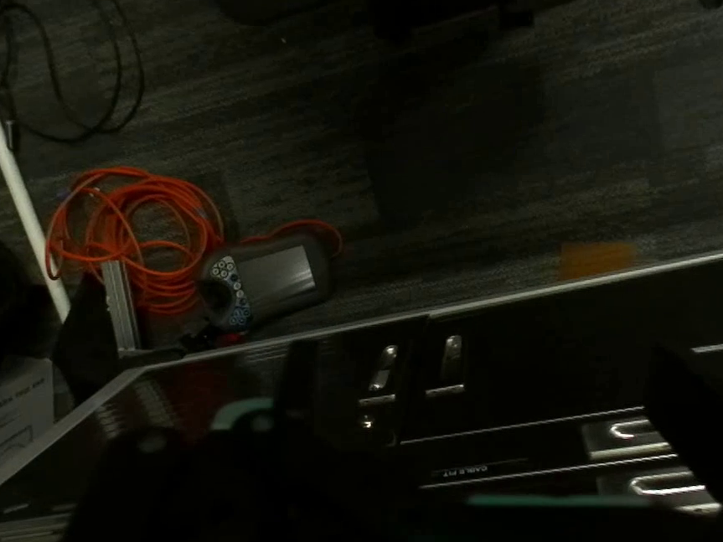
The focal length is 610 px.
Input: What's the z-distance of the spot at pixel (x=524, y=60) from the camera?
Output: ~110.3 cm
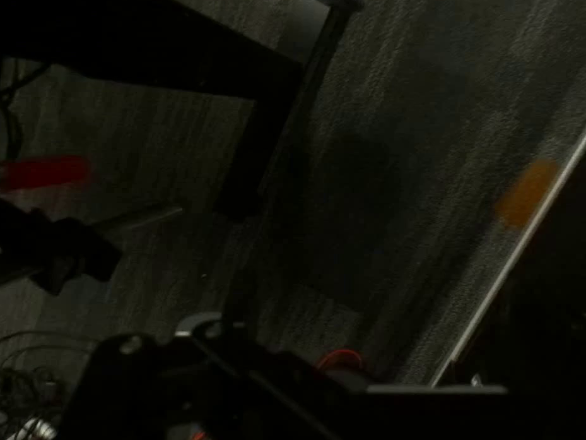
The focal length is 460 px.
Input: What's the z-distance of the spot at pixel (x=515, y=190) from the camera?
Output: ~91.6 cm
